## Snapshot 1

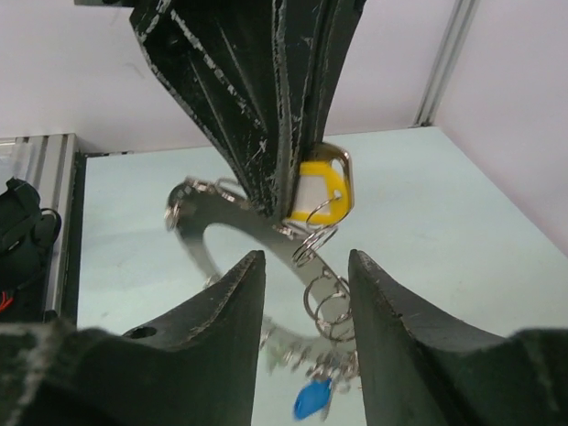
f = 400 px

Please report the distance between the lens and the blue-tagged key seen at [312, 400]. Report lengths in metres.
Seen from the camera, the blue-tagged key seen at [312, 400] lies at a depth of 0.416m.
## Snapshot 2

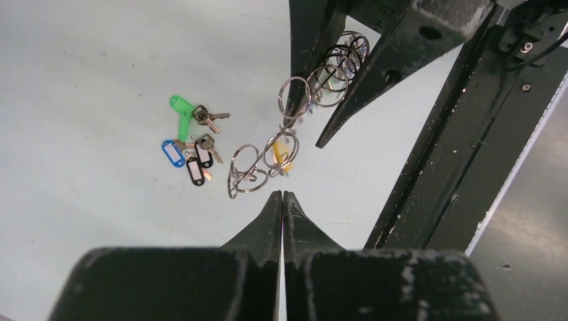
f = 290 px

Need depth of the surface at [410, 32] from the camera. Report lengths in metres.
The surface at [410, 32] lies at roughly 0.100m from the camera.
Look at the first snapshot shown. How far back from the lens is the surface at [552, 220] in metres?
In camera coordinates, the surface at [552, 220] has a depth of 0.629m.
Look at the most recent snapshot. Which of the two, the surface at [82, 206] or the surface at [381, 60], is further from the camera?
Of the surface at [82, 206] and the surface at [381, 60], the one farther from the camera is the surface at [82, 206].
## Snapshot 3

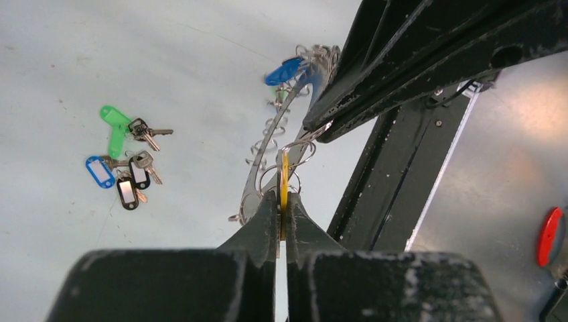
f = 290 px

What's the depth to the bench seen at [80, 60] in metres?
The distance between the camera and the bench seen at [80, 60] comes out to 0.390m.
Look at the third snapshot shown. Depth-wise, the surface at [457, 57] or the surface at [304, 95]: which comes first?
Looking at the surface at [457, 57] and the surface at [304, 95], what sits nearer the lens is the surface at [457, 57].
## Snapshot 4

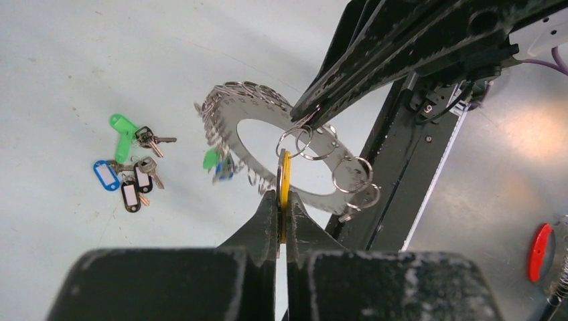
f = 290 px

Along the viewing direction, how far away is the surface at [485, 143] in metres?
From the look of it, the surface at [485, 143] is 0.556m from the camera.
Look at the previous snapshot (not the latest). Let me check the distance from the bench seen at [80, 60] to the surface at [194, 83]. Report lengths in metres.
A straight line from the bench seen at [80, 60] to the surface at [194, 83] would be 0.152m long.
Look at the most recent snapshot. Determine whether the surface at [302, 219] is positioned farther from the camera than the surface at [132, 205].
no
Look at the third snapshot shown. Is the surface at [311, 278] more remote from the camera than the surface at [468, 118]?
no
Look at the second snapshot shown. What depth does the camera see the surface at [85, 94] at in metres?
In camera coordinates, the surface at [85, 94] has a depth of 0.468m.
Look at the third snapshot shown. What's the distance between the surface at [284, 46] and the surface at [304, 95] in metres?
A straight line from the surface at [284, 46] to the surface at [304, 95] would be 0.085m long.
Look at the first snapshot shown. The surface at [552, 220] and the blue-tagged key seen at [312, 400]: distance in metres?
Measured in 3D, the distance from the surface at [552, 220] to the blue-tagged key seen at [312, 400] is 0.506m.
